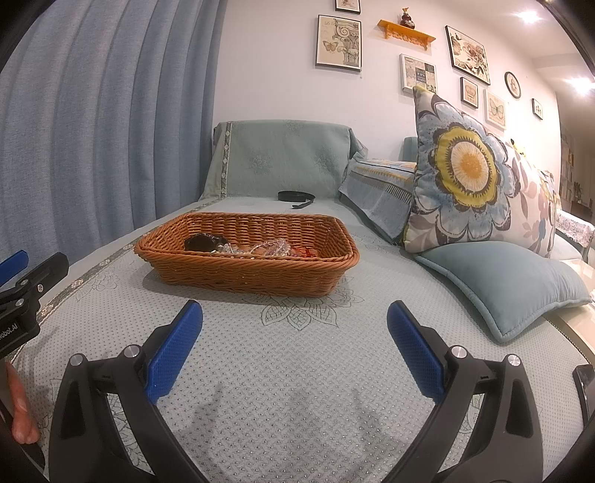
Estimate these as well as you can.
How far is the spot at pixel (x=411, y=118) beyond the spot at pixel (x=466, y=190) as seen from the camera?
around 35.1 in
camera distance: the spot at pixel (x=231, y=63) less than the spot at pixel (x=439, y=297)? (Y/N)
N
Can you measure the spot at pixel (x=439, y=297) to the spot at pixel (x=466, y=190)?
around 8.8 in
For this image, determine the depth of the spot at pixel (x=212, y=412).
around 4.9 in
Please report the distance between the lens and the spot at pixel (x=452, y=106).
around 14.0 in
how far is the spot at pixel (x=393, y=222) from the spot at pixel (x=411, y=118) in real life
around 45.8 in
If I'm looking through this camera, how far away is the spot at pixel (x=393, y=222)?
around 22.1 in
If you stretched a string from the spot at pixel (x=212, y=412) straight to the spot at pixel (x=231, y=63), how long would it be?
around 65.9 in
